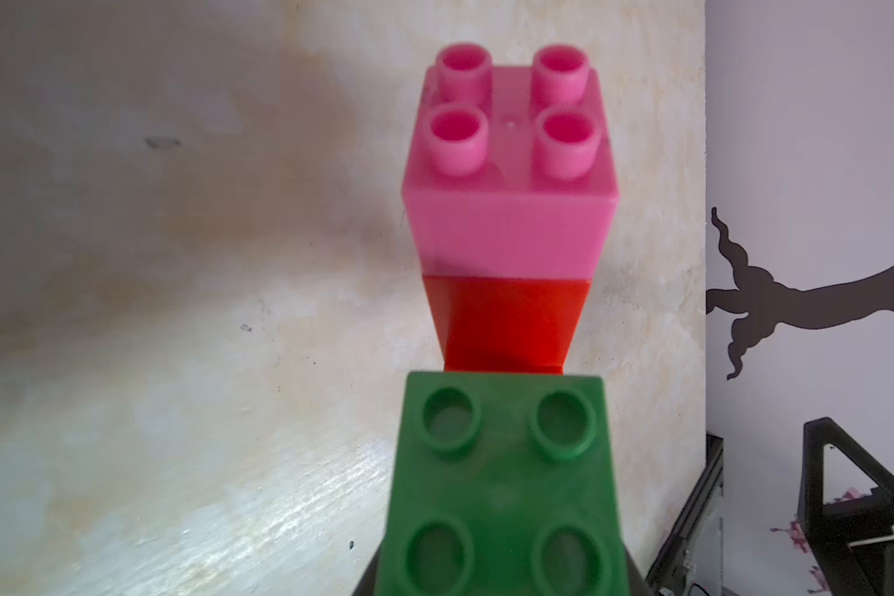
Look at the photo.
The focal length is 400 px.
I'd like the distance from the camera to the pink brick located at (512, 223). 6.3 cm.
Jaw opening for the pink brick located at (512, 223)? 3.2 cm.
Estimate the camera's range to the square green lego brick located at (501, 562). 5.4 cm.
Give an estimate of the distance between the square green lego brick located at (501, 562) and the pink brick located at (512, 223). 4.6 cm.
